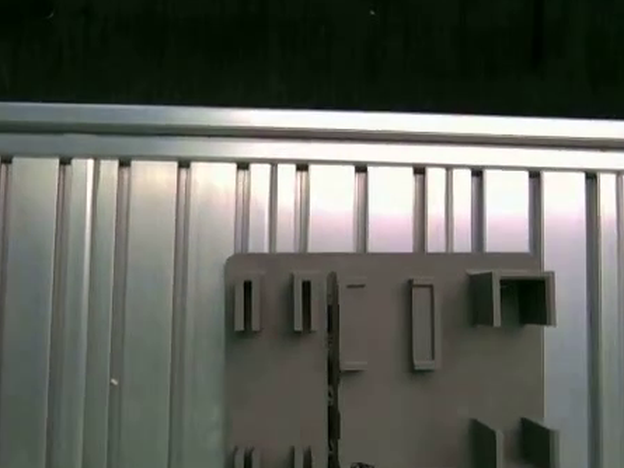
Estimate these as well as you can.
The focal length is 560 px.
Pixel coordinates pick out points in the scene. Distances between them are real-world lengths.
Going straight from the spot at pixel <606, 244> to the spot at pixel <453, 241> covers 10.6 centimeters.
Going straight from the spot at pixel <241, 272> to the spot at pixel <529, 129> covers 21.6 centimeters.
Going straight from the spot at pixel <103, 297> to the spot at pixel <512, 44> covers 114.1 centimeters.
The image puts the spot at pixel <529, 129> at a depth of 38.4 centimeters.
Between the spot at pixel <20, 70> and the spot at pixel <453, 241>, the one that comes first in depth is the spot at pixel <453, 241>.
Seen from the camera, the spot at pixel <241, 272> lies at a depth of 35.9 centimeters.
The camera sees the spot at pixel <512, 44> at a depth of 123.6 centimeters.
